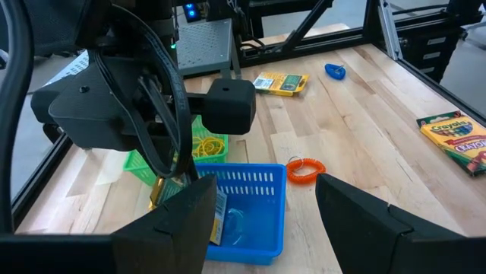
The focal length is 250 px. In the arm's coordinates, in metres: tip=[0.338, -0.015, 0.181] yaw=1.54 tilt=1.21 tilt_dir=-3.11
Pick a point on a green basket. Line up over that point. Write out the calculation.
Green basket: at (135, 166)
Going straight down, the gripper lands: below the picture
Gap right in the picture ≈ -0.202 m
Gap up in the picture ≈ 0.181 m
Picture right, in the arm's axes = (cos(yaw), sin(yaw)) = (cos(1.54), sin(1.54)) = (0.031, 1.000)
Picture up, in the arm's axes = (-sin(yaw), cos(yaw)) = (-1.000, 0.031)
Move = gap right × picture right + gap up × picture up = -0.202 × (0.031, 1.000) + 0.181 × (-1.000, 0.031) = (-0.187, -0.196) m
New position = tip + move = (0.338, -0.015) + (-0.187, -0.196) = (0.151, -0.211) m
Distance to move = √((-0.187)² + (-0.196)²) = 0.271 m
Lined up before the move (within 0.02 m)? 0.271 ≥ 0.02, so no
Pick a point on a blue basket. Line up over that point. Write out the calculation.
Blue basket: at (250, 182)
Going straight down, the gripper lands: below the picture
Gap right in the picture ≈ -0.030 m
Gap up in the picture ≈ 0.137 m
Picture right, in the arm's axes = (cos(yaw), sin(yaw)) = (cos(1.54), sin(1.54)) = (0.031, 1.000)
Picture up, in the arm's axes = (-sin(yaw), cos(yaw)) = (-1.000, 0.031)
Move = gap right × picture right + gap up × picture up = -0.030 × (0.031, 1.000) + 0.137 × (-1.000, 0.031) = (-0.138, -0.026) m
New position = tip + move = (0.338, -0.015) + (-0.138, -0.026) = (0.200, -0.041) m
Distance to move = √((-0.138)² + (-0.026)²) = 0.140 m
Lined up before the move (within 0.02 m)? 0.140 ≥ 0.02, so no
